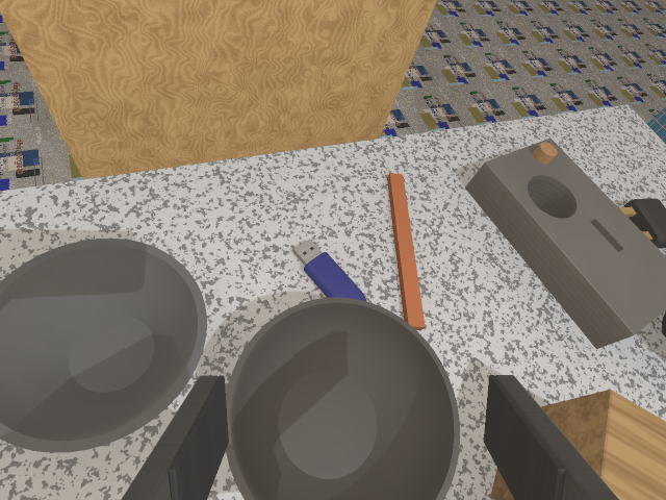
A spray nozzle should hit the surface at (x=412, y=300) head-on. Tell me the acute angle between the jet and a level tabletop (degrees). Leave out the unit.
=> 90
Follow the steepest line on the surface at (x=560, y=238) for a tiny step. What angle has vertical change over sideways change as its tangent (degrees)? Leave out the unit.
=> 1
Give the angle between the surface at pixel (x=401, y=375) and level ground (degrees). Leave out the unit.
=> 55
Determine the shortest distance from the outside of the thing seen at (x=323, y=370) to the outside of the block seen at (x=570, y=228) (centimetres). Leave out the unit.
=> 12.2
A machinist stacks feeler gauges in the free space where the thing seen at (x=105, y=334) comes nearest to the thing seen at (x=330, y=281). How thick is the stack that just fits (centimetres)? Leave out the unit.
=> 6.4
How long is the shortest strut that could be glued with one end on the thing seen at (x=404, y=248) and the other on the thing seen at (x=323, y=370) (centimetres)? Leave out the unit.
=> 2.9
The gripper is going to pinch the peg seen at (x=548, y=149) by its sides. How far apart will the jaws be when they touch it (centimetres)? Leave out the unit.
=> 1.3
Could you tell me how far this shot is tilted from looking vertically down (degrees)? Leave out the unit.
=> 32
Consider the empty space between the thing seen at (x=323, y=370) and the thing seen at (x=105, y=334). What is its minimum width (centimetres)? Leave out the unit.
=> 1.5
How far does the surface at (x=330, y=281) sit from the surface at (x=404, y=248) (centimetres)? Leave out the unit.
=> 5.5
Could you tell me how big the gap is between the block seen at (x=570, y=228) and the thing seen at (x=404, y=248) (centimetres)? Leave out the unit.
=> 5.0
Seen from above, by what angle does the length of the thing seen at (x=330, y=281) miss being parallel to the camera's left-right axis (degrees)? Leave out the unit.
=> 48
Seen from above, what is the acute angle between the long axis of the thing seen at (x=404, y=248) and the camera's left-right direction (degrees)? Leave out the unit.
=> 89
